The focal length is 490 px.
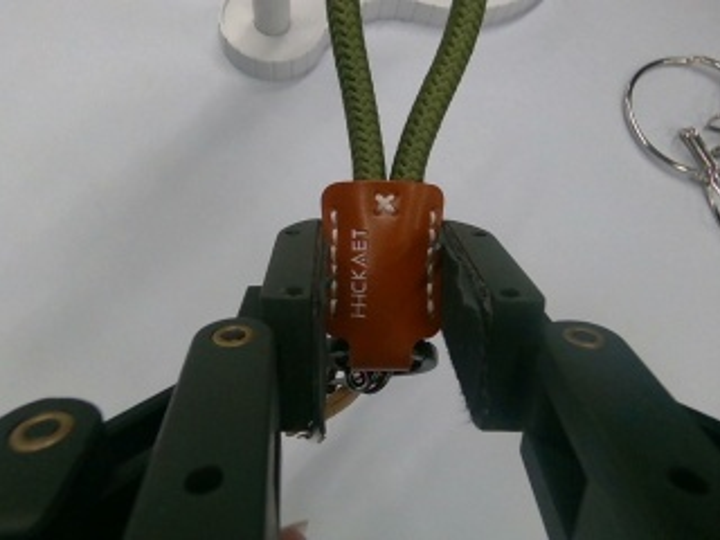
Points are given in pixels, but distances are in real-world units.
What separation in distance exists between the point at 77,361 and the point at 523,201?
0.241 meters

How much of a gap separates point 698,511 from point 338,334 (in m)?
0.066

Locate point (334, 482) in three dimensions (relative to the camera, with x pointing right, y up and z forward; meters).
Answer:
(-0.012, -0.098, 0.223)

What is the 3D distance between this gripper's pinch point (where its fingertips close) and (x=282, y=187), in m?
0.160

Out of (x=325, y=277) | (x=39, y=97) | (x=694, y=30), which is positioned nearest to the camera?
(x=325, y=277)

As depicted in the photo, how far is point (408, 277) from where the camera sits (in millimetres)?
101

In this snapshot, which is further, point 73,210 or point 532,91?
point 532,91

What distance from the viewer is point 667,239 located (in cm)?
28.1

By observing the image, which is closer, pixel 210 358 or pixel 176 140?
pixel 210 358

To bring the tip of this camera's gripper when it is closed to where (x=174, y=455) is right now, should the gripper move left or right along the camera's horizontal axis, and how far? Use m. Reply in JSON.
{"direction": "left", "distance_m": 0.023}

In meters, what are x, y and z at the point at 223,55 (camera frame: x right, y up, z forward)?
(-0.077, 0.121, 0.272)

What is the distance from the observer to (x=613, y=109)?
29.8cm

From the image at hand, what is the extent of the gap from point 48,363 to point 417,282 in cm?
19.7

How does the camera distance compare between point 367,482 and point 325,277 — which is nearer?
point 325,277

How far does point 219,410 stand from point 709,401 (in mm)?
289

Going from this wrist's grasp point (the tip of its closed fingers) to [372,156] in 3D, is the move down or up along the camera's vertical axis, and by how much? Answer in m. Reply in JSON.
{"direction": "up", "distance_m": 0.020}

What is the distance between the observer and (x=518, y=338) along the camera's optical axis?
0.259ft

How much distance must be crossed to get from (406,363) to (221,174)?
187 millimetres

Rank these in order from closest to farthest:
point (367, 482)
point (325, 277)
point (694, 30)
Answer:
1. point (325, 277)
2. point (367, 482)
3. point (694, 30)

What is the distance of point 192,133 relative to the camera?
0.257 m

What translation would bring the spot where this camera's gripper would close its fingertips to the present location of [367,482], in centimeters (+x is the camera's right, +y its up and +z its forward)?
(0.1, -10.3, 11.7)

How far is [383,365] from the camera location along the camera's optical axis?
0.332ft

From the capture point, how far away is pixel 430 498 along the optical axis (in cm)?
22.7

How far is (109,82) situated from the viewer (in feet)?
0.848

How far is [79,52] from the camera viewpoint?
261 mm

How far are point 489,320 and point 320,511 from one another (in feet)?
0.582

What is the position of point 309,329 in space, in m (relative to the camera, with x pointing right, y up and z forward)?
(-0.008, -0.010, 0.079)
